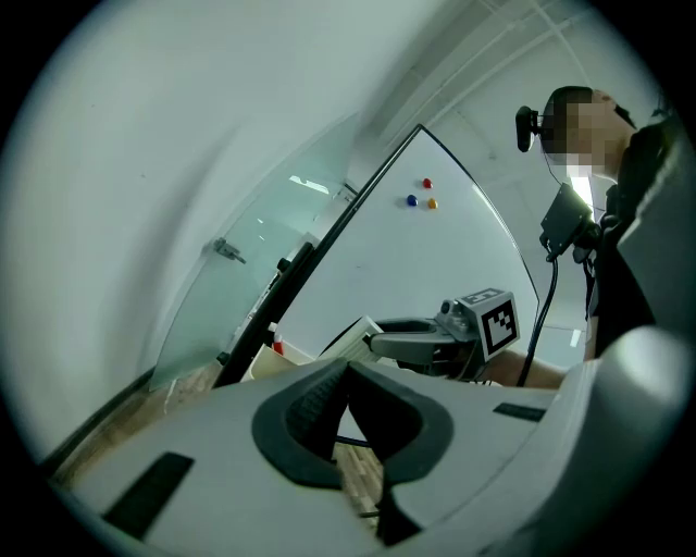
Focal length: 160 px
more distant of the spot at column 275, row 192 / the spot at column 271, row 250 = the spot at column 271, row 250
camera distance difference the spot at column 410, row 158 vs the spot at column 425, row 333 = 19.1 centimeters
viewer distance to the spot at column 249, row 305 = 152.3 centimeters
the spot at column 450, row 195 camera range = 41.0 centimeters
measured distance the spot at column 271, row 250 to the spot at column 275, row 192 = 56.2 centimeters
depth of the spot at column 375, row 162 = 191.8 centimeters
